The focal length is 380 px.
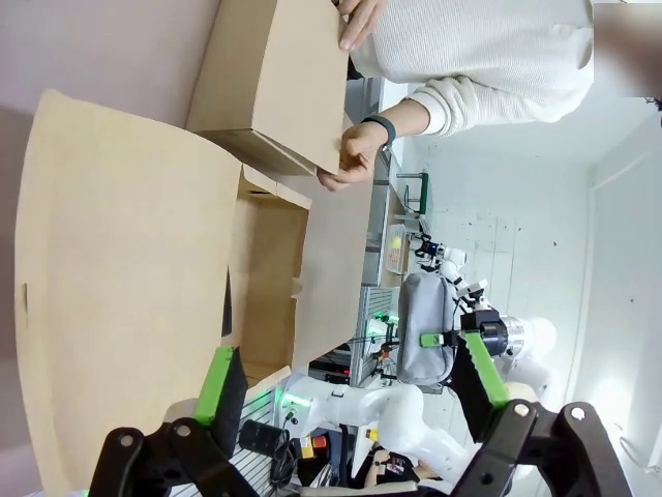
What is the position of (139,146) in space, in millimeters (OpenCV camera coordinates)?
(-125, -70, 215)

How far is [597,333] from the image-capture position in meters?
2.532

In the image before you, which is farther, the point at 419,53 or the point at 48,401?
the point at 419,53

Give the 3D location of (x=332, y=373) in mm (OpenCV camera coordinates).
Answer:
(7, 695, 2122)

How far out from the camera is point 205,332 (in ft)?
0.989

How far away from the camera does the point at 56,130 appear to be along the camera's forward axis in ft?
0.512

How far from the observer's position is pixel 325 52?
1.541 feet

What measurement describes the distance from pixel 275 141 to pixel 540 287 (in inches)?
131.08

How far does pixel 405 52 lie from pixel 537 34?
267 millimetres

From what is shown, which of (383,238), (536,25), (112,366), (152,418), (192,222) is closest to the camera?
(112,366)

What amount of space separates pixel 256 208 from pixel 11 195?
1.168 ft

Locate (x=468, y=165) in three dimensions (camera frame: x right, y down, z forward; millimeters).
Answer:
(1306, -851, 3365)

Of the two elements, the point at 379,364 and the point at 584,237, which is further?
the point at 584,237

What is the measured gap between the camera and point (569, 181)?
3.036m

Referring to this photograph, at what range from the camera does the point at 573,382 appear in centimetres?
278.4

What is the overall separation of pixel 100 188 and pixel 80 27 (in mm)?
161

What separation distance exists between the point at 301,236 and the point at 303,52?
0.794ft

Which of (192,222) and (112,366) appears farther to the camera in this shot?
(192,222)

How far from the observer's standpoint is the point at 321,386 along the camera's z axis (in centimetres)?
102.1

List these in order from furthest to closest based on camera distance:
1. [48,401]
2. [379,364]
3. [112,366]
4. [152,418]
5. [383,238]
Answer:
[379,364]
[383,238]
[152,418]
[112,366]
[48,401]

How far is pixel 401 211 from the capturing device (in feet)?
7.338

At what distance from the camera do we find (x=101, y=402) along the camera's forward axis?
0.193m

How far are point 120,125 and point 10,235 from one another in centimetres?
11.7
